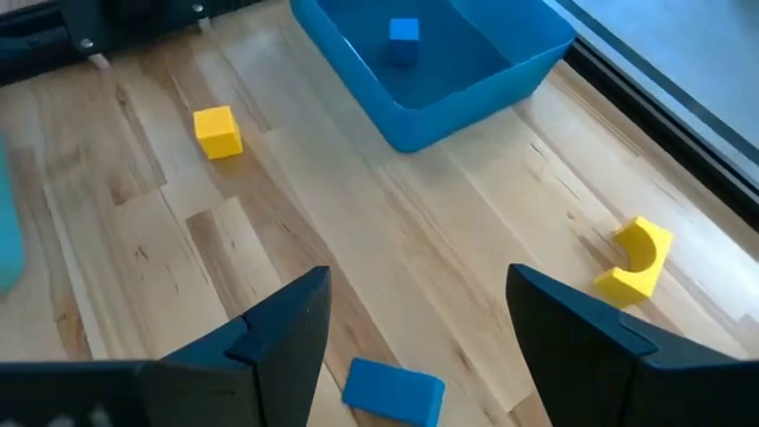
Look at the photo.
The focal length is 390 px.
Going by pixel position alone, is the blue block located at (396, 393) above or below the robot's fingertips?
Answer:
Below
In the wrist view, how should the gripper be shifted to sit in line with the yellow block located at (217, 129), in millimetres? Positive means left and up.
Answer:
(149, 10)
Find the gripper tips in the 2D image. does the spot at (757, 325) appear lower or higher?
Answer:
Lower
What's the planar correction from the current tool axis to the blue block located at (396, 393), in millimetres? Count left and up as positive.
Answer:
(5, -137)
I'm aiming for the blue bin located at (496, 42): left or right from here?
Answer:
right
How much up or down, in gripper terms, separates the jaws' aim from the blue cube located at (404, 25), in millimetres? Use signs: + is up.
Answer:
97
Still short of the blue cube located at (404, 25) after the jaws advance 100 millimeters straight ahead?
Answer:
Yes
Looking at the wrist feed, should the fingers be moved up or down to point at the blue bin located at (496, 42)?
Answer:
up
